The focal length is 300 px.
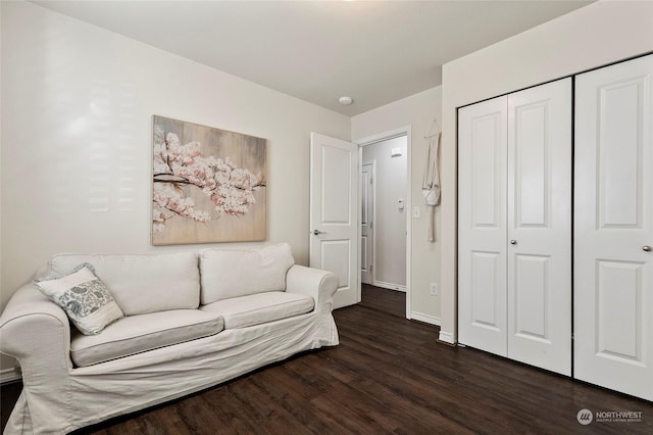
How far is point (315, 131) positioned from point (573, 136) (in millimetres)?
2527

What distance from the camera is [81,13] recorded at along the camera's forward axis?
83.4 inches

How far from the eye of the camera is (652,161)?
5.83 feet

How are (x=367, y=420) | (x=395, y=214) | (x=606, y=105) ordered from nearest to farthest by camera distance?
(x=367, y=420)
(x=606, y=105)
(x=395, y=214)

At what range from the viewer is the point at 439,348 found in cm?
258

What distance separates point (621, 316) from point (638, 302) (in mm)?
120

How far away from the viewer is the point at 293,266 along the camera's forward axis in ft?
9.68

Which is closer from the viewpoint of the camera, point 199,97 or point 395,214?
point 199,97

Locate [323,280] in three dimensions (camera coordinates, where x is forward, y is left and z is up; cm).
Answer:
(259, 2, -53)

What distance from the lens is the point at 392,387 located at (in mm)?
1957

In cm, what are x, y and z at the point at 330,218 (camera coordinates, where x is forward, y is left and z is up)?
(367, -4, -1)

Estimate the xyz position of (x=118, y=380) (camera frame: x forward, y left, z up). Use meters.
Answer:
(1.60, 1.09, -0.85)

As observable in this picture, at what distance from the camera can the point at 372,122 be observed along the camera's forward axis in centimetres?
391

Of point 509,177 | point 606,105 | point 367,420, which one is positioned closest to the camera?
point 367,420

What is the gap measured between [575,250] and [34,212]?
3.62 m

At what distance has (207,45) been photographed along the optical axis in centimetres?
249

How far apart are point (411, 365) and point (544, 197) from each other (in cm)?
156

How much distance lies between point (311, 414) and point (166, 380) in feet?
2.80

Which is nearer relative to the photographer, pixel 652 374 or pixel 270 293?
pixel 652 374

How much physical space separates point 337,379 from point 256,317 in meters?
0.70

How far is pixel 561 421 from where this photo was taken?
162 cm

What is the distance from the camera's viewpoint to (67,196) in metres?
2.13

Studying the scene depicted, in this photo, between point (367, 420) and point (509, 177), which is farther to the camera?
point (509, 177)
